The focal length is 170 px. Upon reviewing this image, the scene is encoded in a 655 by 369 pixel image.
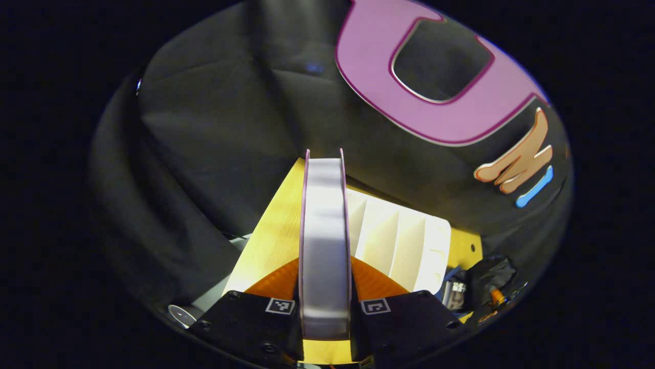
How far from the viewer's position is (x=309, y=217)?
0.423ft

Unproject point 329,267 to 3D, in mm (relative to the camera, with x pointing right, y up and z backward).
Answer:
(-1, -63, -104)

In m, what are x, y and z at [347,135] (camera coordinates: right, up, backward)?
(0.032, 0.116, -0.310)

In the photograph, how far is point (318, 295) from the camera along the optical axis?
9.1cm

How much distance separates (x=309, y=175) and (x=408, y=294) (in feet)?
0.438

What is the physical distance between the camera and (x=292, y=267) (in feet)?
0.370

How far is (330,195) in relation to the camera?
0.141 metres

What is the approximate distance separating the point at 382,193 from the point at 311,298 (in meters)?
0.415

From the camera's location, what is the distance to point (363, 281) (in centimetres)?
9.5

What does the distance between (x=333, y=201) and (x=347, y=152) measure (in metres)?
0.241

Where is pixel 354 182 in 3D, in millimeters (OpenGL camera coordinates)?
(65, 16, -452)

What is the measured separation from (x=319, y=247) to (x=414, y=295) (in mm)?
77

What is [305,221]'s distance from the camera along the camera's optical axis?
0.127 metres

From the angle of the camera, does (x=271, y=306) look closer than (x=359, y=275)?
Yes

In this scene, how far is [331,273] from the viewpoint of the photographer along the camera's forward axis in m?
0.101

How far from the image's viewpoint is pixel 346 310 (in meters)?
0.083

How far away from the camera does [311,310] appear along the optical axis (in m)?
0.083
